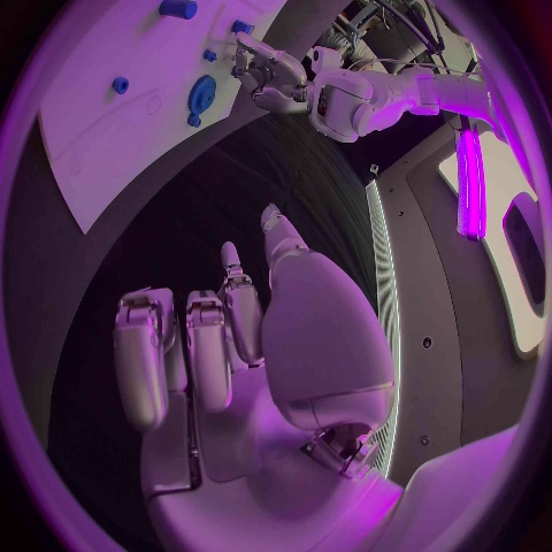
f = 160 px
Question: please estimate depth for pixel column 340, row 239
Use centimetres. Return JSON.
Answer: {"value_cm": 130.9}

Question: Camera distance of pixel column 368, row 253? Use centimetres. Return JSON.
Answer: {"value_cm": 165.4}

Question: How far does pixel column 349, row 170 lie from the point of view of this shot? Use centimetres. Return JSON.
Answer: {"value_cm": 215.0}

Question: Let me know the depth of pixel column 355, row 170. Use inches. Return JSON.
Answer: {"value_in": 96.0}

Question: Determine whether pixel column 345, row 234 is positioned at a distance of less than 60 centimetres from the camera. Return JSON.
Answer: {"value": false}

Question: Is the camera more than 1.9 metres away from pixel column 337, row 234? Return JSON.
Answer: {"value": false}

